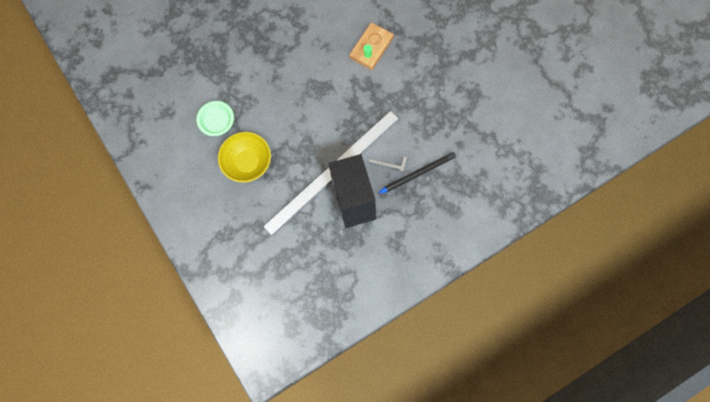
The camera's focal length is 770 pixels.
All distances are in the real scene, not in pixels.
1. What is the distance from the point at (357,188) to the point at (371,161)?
132mm.
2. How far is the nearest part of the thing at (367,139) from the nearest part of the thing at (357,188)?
7mm.
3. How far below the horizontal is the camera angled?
74 deg.
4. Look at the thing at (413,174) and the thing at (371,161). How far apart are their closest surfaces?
5mm.
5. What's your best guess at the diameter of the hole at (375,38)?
21mm.
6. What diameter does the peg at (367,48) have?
13mm.
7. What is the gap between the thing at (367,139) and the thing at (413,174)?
63mm.
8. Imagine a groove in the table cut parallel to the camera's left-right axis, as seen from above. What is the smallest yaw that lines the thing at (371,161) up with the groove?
15 deg.
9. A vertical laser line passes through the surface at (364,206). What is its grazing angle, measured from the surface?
1 deg.
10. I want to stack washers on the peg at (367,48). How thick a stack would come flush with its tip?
21mm.
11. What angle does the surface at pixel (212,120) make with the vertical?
90 deg.
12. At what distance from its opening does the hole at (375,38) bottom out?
6mm.
